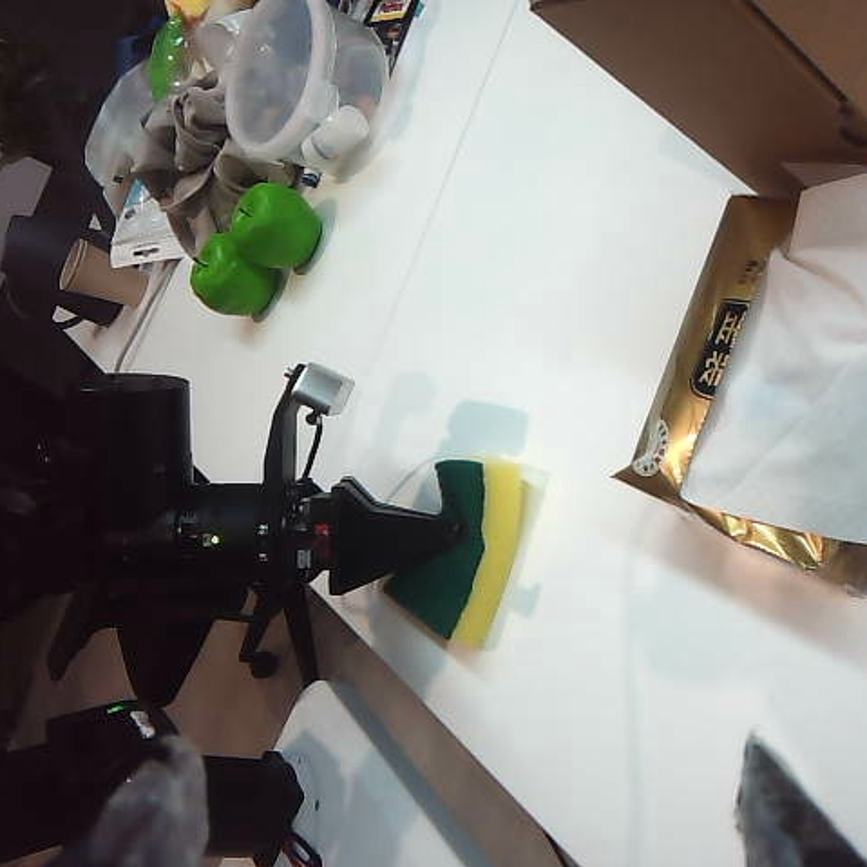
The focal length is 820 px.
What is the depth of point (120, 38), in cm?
143.1
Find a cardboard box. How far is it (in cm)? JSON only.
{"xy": [773, 82], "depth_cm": 25.8}
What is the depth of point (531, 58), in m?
0.615
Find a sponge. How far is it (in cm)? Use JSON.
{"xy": [453, 592], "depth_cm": 49.0}
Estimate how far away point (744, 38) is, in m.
0.240
